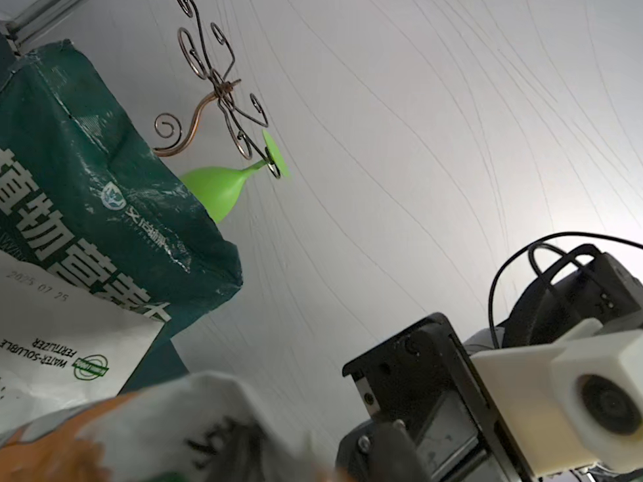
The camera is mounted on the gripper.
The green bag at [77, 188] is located 252 millimetres from the end effector's fingertips.
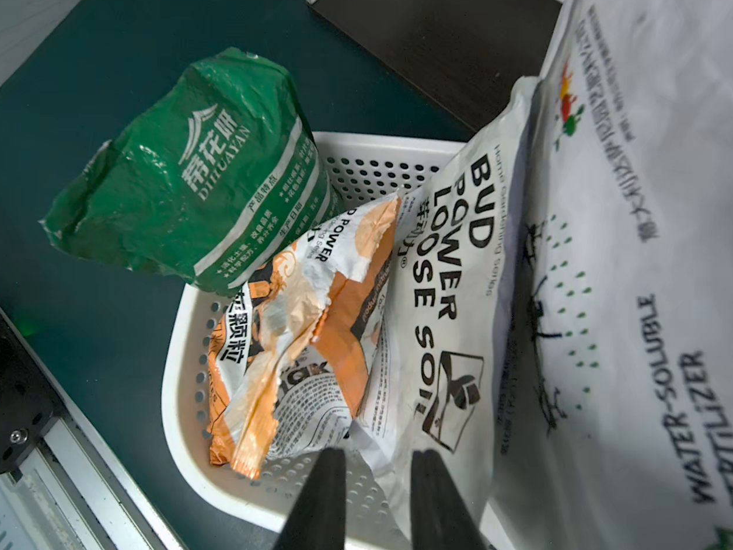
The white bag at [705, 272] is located 82 millimetres from the end effector's fingertips.
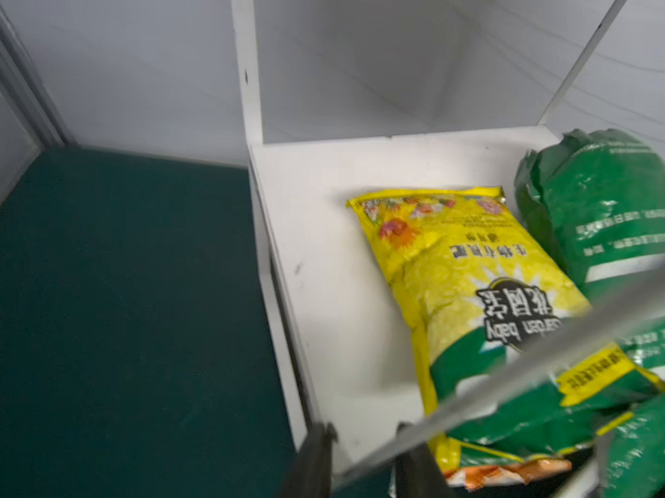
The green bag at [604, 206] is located 154 millimetres from the end effector's fingertips.
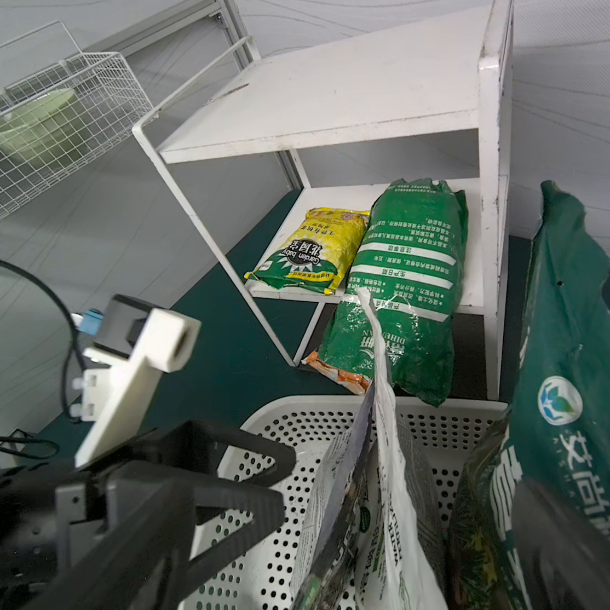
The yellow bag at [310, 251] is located 330 millimetres from the end effector's fingertips.
